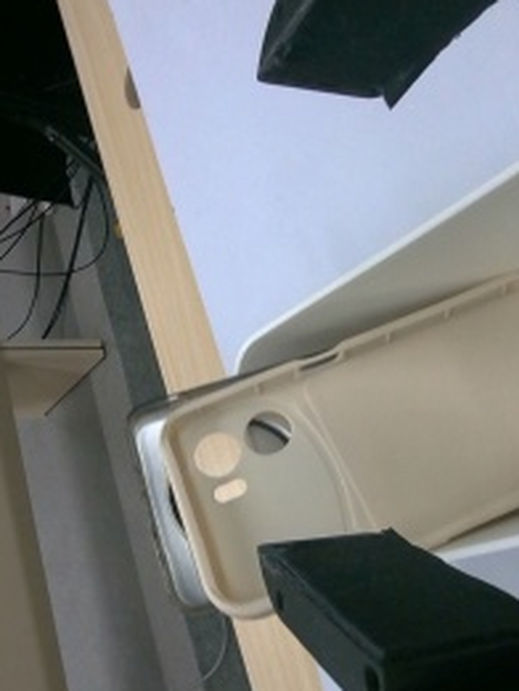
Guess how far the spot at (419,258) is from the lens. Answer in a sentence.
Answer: It's about 7.4 inches away.
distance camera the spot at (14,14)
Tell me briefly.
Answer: Approximately 49.6 inches.
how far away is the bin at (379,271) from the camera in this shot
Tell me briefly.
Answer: Approximately 7.5 inches.
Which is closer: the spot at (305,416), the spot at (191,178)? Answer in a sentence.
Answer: That would be the spot at (305,416).
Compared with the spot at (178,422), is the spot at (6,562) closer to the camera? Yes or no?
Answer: No.
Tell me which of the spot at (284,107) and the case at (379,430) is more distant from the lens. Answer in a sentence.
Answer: The spot at (284,107) is deeper.
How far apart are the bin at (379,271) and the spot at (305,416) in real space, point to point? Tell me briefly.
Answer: Straight line: 2.6 inches.
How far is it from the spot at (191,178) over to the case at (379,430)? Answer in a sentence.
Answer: It's about 10.5 inches.
